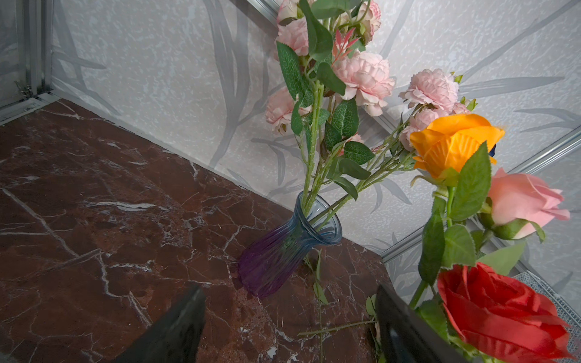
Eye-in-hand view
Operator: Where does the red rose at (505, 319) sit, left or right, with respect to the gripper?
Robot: Should be right.
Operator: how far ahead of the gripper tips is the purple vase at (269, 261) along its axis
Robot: About 22 cm along the axis.
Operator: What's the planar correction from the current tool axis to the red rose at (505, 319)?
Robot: The alignment correction needed for the red rose at (505, 319) in the end effector's frame is 14 cm right and 5 cm down.
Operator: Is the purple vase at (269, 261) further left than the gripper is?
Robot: Yes
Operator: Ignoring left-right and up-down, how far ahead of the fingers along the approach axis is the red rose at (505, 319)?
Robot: 2 cm along the approach axis.
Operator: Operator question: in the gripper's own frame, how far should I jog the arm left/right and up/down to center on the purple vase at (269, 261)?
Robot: Move the gripper 3 cm left and 21 cm down.
